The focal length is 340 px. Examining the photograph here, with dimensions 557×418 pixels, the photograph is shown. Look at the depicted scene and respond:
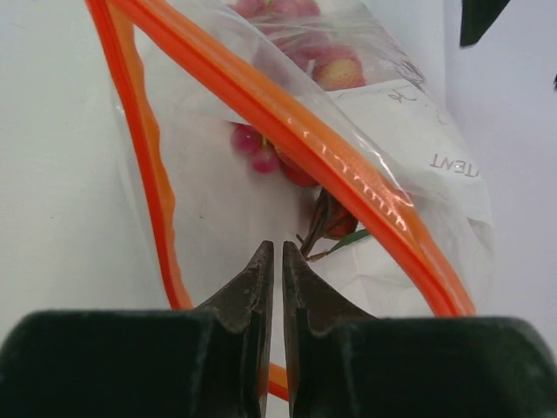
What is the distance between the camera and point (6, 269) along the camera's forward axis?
132 millimetres

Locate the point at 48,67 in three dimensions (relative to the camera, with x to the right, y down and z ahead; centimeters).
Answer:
(-10.1, -6.1, 14.6)

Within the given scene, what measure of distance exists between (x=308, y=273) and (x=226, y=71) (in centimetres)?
6.3

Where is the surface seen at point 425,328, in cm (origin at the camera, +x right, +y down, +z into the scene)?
(1.4, 1.2, 3.3)

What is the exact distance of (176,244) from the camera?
190 mm

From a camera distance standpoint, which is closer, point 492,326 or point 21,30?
point 492,326

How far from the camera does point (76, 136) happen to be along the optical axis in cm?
15.3

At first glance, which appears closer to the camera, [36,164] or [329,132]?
[329,132]

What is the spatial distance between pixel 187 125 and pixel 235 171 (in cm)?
4.3

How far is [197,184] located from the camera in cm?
20.2

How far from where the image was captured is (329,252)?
0.259m

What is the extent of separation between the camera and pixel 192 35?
0.211 ft

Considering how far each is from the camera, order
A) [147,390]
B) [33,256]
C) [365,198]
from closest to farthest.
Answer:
1. [147,390]
2. [365,198]
3. [33,256]

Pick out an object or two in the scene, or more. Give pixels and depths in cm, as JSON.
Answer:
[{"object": "strip", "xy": [348, 174], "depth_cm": 5.9}]

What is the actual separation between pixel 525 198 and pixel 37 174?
631mm

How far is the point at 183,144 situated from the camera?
19.6 cm

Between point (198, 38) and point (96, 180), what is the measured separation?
12.0cm

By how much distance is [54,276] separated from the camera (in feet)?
0.473
